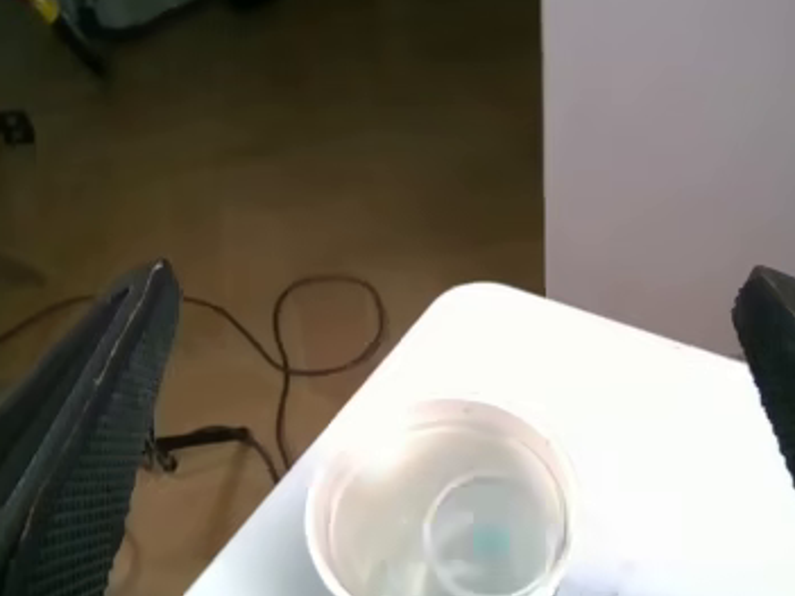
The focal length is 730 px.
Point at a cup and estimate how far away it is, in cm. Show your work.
Pixel: (438, 504)
Edge pixels: (307, 505), (559, 580)
Apparent size = √((559 - 307)² + (580 - 505)²) = 263 px
Physical size ≈ 7.2 cm
Depth = focal length · physical size / apparent size = 730 · 7.2 / 263 = 20.0 cm
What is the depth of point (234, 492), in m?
1.24
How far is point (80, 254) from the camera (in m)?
1.86
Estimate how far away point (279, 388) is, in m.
1.43
